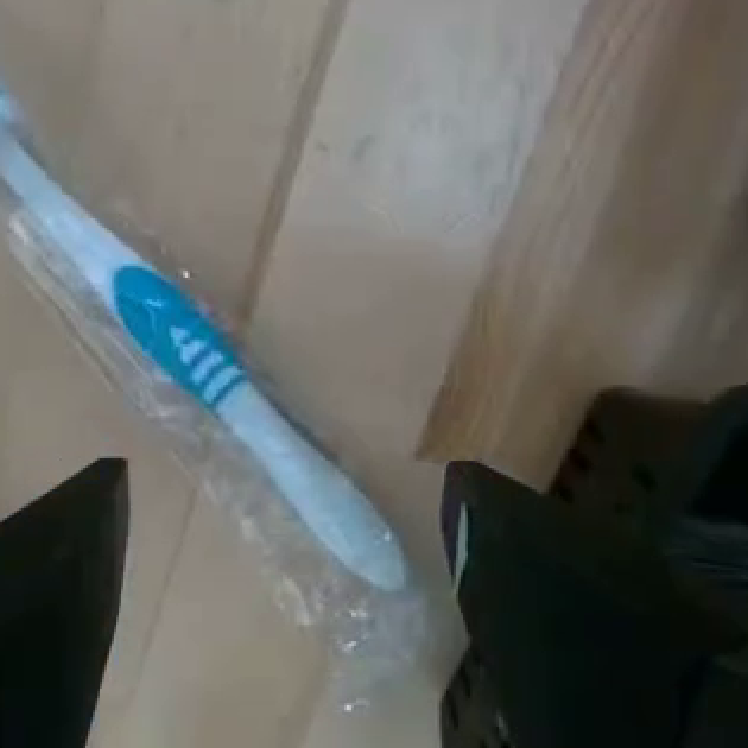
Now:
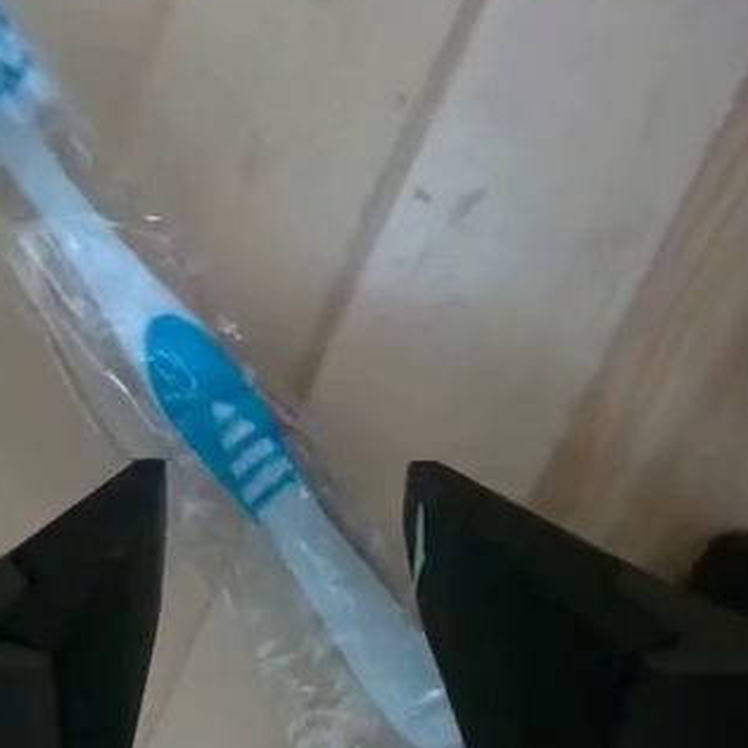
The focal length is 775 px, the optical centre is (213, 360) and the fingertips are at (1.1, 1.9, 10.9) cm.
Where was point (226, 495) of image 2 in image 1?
[191, 398]
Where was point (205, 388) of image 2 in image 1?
[164, 318]
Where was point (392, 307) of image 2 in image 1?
[311, 238]
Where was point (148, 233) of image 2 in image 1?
[108, 206]
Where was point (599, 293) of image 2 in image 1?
[481, 205]
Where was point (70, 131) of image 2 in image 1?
[32, 138]
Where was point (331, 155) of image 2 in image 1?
[245, 124]
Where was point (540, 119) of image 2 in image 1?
[412, 72]
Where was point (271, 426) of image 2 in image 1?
[220, 342]
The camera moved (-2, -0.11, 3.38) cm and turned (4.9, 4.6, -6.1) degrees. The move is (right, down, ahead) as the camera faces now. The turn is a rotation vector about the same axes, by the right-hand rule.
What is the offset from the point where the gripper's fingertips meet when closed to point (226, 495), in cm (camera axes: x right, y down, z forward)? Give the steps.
Match in image 1: (191, 398)
Lens distortion: small
Without the rotation = (191, 398) rotated by (-4.9, -4.6, 6.1) degrees = (121, 459)
Disparity in x = 121 - 226 = -105 px
Pixels from centre = 121 - 213 = -92 px
Depth = (focal length * move right - pixels from centre * move ahead) / disparity = (775 * (-2) - (-92) * 3.38) / (-105) = (-1550 - (-310.96)) / (-105) = -1239.04 / (-105) = 11.8 cm
Right of the camera = (x - centre x) * depth / focal length = (226 - 213) * 11.8 / 775 = 0.2 cm
Down from the camera = (y - centre y) * depth / focal length = (495 - 360) * 11.8 / 775 = 2.1 cm
From the fingertips = (right, down, depth) - fingertips = (0.2, 2.1, 11.8) - (1.1, 1.9, 10.9) = (-0.9, 0.2, 0.9) cm
Between the fingers? maybe
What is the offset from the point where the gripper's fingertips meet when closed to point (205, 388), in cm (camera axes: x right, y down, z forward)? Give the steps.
Match in image 1: (164, 318)
Lens distortion: small
Without the rotation = (164, 318) rotated by (-4.9, -4.6, 6.1) degrees = (103, 376)
Disparity in x = 103 - 205 = -102 px
Pixels from centre = 103 - 213 = -110 px
Depth = (focal length * move right - pixels from centre * move ahead) / disparity = (775 * (-2) - (-110) * 3.38) / (-102) = (-1550 - (-371.8)) / (-102) = -1178.2 / (-102) = 11.6 cm
Right of the camera = (x - centre x) * depth / focal length = (205 - 213) * 11.6 / 775 = -0.1 cm
Down from the camera = (y - centre y) * depth / focal length = (388 - 360) * 11.6 / 775 = 0.4 cm
From the fingertips = (right, down, depth) - fingertips = (-0.1, 0.4, 11.6) - (1.1, 1.9, 10.9) = (-1.2, -1.5, 0.7) cm
Between the fingers? maybe
